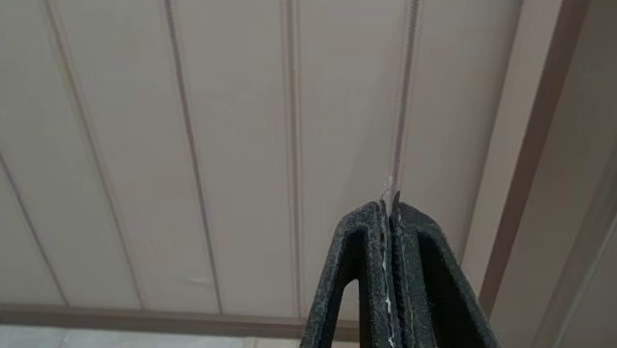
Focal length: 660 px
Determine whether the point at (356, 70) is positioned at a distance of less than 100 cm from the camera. yes
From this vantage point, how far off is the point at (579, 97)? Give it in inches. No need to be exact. 26 in
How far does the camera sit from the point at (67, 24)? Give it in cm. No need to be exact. 70 cm
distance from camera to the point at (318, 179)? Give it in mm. 793 mm
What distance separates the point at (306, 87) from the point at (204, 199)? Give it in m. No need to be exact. 0.22 m
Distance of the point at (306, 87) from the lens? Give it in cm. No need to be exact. 71 cm
